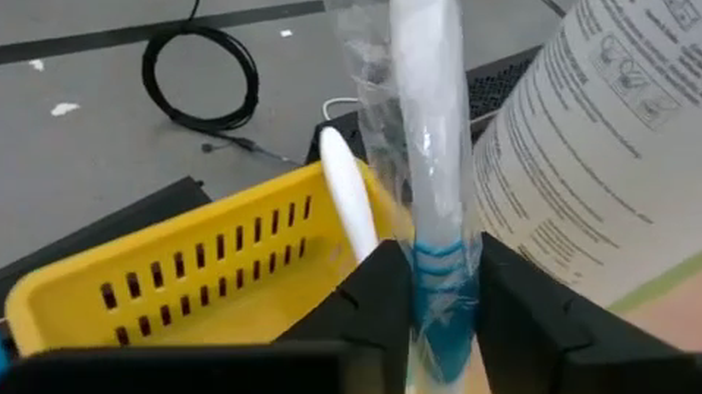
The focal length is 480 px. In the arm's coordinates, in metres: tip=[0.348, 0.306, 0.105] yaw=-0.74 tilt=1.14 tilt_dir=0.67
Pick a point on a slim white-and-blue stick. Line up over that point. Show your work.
Slim white-and-blue stick: pixel (424, 117)
Going straight down, the gripper lands at: (439, 248)
Error right in the picture: about -0.014 m
Error up in the picture: about 0.010 m
Picture right, in the arm's axes = (cos(yaw), sin(yaw)) = (cos(-0.74), sin(-0.74)) = (0.738, -0.674)
Picture up, in the arm's axes = (-sin(yaw), cos(yaw)) = (0.674, 0.738)
Move = error right * picture right + error up * picture up = -0.014 * (0.738, -0.674) + 0.010 * (0.674, 0.738) = (-0.004, 0.017) m
Goal = tip + move = (0.348, 0.306) + (-0.004, 0.017) = (0.344, 0.323) m
Length of the move = sqrt((-0.004)^2 + 0.017^2) = 0.017 m
Already lined up (within 0.02 m)? 0.017 < 0.02, so yes
